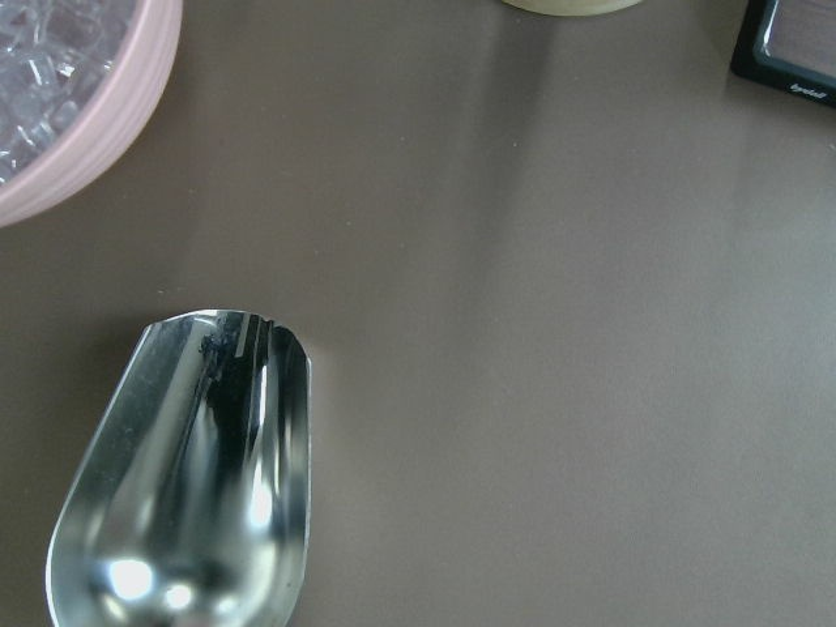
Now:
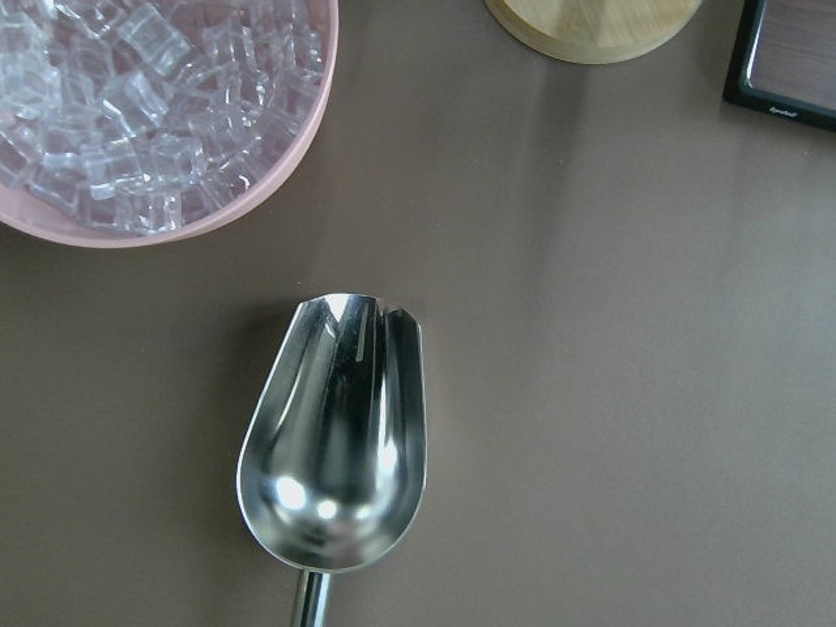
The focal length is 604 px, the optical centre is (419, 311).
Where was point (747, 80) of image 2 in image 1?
[764, 46]
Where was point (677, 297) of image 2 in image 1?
[655, 328]
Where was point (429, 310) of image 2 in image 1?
[332, 334]
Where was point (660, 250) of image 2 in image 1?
[637, 266]
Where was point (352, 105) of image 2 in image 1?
[239, 56]
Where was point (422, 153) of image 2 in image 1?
[332, 125]
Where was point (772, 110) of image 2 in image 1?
[794, 88]
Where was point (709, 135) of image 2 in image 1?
[710, 117]
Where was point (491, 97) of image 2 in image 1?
[426, 54]
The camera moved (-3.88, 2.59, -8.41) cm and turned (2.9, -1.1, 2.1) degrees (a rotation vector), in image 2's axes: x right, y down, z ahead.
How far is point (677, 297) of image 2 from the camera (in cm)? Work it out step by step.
In image 1: (655, 328)
Lens distortion: small
Corrected for the turn = (655, 328) rotated by (-2.9, 1.1, -2.1) degrees = (670, 350)
Shift in y = 350 - 297 = 53 px
Pixels from centre = 350 - 311 = 39 px
Depth = (focal length * move down - pixels from centre * move ahead) / shift = (604 * 2.59 - 39 * (-8.41)) / 53 = (1564.36 - (-327.99)) / 53 = 1892.35 / 53 = 35.7 cm
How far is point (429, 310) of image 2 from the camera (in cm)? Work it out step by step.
In image 1: (332, 334)
Lens distortion: small
Corrected for the turn = (332, 334) rotated by (-2.9, 1.1, -2.1) degrees = (345, 368)
Shift in x = 345 - 429 = -84 px
Pixels from centre = 345 - 419 = -74 px
Depth = (focal length * move right - pixels from centre * move ahead) / shift = (604 * (-3.88) - (-74) * (-8.41)) / (-84) = (-2343.52 - 622.34) / (-84) = -2965.86 / (-84) = 35.3 cm
